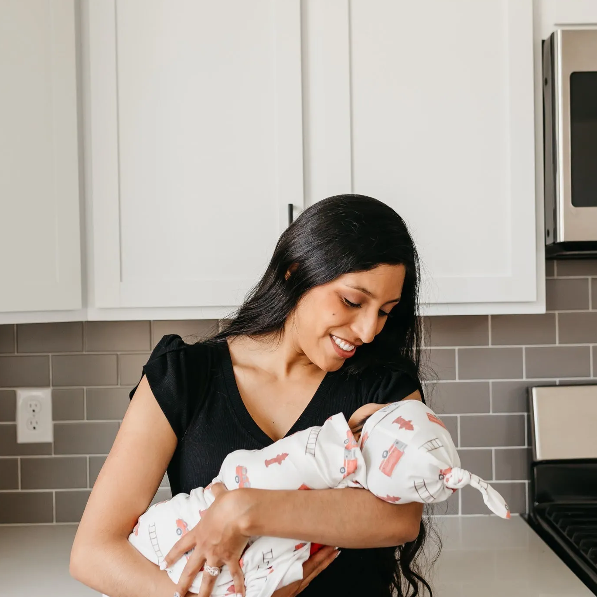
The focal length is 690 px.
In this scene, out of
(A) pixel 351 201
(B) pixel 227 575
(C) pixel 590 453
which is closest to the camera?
(B) pixel 227 575

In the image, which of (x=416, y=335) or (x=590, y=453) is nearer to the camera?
(x=416, y=335)

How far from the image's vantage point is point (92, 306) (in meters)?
1.58

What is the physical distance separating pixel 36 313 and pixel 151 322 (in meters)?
0.42

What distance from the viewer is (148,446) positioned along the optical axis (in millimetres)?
1088

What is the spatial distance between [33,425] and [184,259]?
0.73 meters

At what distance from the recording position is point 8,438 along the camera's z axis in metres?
1.92

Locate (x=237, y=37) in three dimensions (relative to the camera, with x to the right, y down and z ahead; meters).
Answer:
(-0.13, -0.57, 1.54)

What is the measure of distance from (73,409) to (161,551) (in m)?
1.01

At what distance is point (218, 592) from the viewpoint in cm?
96

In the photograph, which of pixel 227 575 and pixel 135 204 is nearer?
pixel 227 575

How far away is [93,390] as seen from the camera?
1.92 m

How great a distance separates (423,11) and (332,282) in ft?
2.54

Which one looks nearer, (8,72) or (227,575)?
(227,575)

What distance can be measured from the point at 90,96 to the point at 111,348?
2.26 feet

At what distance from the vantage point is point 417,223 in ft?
5.07

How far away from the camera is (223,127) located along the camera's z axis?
1543mm

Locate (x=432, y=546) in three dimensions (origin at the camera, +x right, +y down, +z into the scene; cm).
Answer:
(32, 60, 166)

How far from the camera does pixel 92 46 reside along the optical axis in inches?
60.8

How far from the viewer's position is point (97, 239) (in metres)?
1.56

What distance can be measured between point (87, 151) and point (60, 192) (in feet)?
0.37

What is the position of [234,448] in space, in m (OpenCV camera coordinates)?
(-0.10, 0.24, 1.11)

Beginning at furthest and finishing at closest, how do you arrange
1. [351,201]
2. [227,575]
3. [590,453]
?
[590,453] > [351,201] > [227,575]
